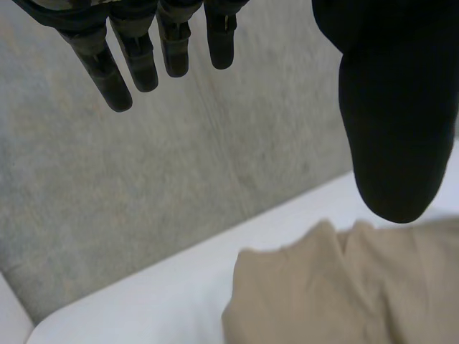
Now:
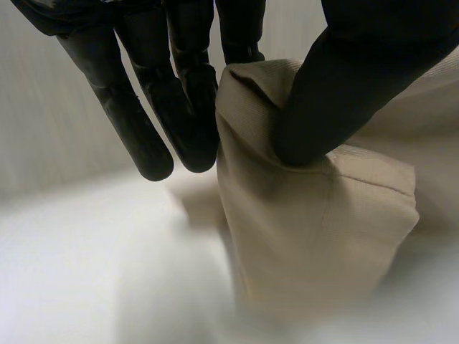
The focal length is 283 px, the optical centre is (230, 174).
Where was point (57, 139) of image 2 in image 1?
[119, 233]
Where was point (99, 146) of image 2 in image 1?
[154, 233]
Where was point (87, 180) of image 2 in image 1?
[147, 264]
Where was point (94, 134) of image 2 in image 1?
[149, 223]
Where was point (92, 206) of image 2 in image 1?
[162, 294]
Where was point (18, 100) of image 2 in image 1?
[86, 207]
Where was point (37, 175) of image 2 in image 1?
[105, 267]
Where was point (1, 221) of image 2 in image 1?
[85, 318]
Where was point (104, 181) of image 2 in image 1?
[163, 264]
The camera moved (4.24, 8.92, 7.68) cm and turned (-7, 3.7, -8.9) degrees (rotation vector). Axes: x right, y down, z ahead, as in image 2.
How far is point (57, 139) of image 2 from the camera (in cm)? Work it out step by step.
In image 1: (119, 233)
Lens distortion: small
Without the rotation = (119, 233) rotated by (7, -3.7, 8.9) degrees = (94, 180)
Parallax in y = 180 - 139 = 41 px
Pixels from centre = 180 - 174 = 6 px
Depth = (focal length * move down - pixels from centre * move ahead) / parallax = (283 * 8.92 - 6 * 7.68) / 41 = (2524.36 - 46.08) / 41 = 2478.28 / 41 = 60.4 cm
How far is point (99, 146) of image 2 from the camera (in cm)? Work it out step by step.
In image 1: (154, 233)
Lens distortion: small
Without the rotation = (154, 233) rotated by (7, -3.7, 8.9) degrees = (130, 185)
Parallax in y = 185 - 146 = 39 px
Pixels from centre = 185 - 174 = 11 px
Depth = (focal length * move down - pixels from centre * move ahead) / parallax = (283 * 8.92 - 11 * 7.68) / 39 = (2524.36 - 84.48) / 39 = 2439.88 / 39 = 62.6 cm
